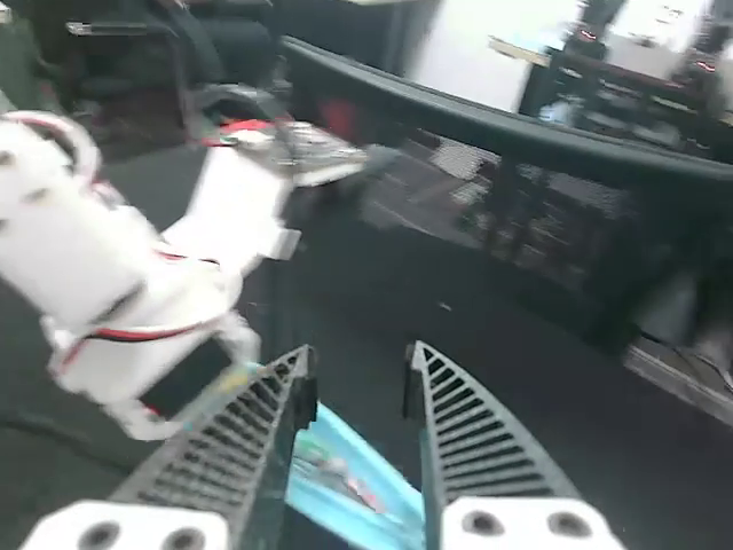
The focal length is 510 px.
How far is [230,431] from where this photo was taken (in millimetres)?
98

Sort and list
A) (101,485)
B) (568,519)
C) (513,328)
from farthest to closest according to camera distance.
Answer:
(513,328)
(101,485)
(568,519)

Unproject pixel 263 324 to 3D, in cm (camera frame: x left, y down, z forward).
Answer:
(10.3, 4.5, 47.3)

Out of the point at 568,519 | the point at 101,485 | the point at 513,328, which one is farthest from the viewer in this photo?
the point at 513,328

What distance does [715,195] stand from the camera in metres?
0.401

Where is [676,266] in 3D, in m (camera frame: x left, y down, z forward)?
(-0.270, -0.008, 0.466)

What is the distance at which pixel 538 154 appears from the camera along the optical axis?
44.5 cm

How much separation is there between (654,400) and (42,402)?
497 millimetres

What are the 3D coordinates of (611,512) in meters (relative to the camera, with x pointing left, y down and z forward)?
(-0.167, 0.168, 0.368)

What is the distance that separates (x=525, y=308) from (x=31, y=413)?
1.423 ft

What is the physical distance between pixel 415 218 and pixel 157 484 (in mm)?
547

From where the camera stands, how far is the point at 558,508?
0.248ft

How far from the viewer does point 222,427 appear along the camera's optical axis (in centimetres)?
9.8

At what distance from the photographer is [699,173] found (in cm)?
39.2

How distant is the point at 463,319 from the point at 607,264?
0.492ft

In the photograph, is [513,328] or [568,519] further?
[513,328]

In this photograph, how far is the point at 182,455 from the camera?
0.090 m

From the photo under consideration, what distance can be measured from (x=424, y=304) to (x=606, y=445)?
198 millimetres

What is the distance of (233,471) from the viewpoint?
88mm

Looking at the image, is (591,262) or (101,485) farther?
(591,262)

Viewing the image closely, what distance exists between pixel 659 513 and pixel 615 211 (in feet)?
0.801

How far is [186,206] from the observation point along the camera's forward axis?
1.975 ft
